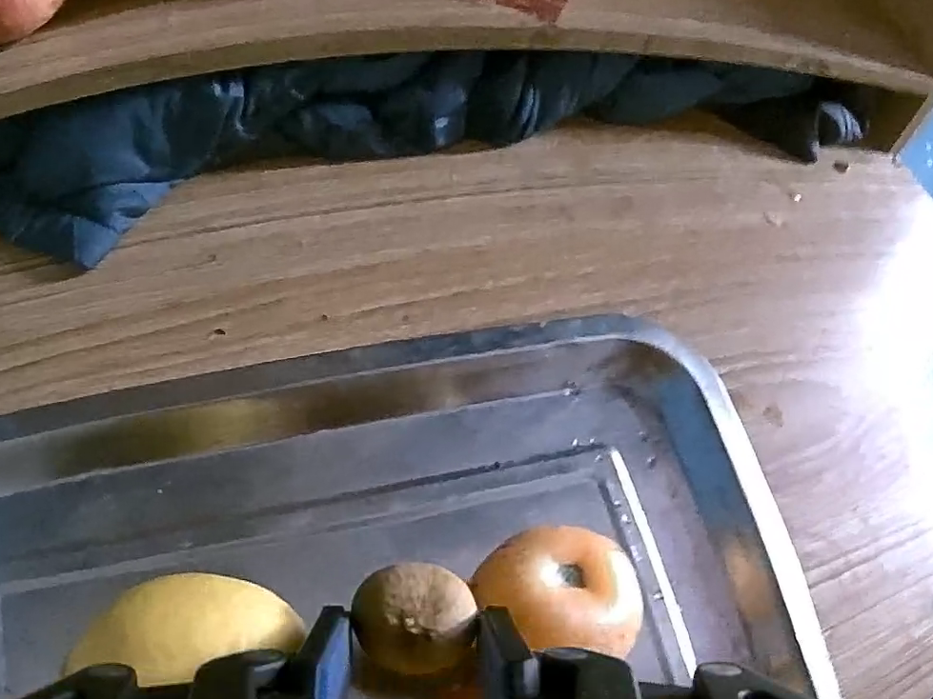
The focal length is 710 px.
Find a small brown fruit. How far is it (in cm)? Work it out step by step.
Pixel: (415, 618)
Edge pixels: (414, 562), (414, 679)
Apparent span = 679 - 562 = 117 px
True span: about 2.5 cm
Distance = focal length * true span / apparent span = 710 * 2.5 / 117 = 15.2 cm
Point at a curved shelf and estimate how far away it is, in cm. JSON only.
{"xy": [311, 32], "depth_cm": 21.9}
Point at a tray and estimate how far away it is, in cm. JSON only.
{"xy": [236, 404], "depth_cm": 21.3}
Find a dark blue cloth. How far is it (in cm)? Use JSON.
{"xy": [236, 128], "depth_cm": 24.6}
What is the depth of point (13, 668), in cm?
18.1
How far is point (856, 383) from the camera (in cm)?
26.5
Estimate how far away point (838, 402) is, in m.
0.259
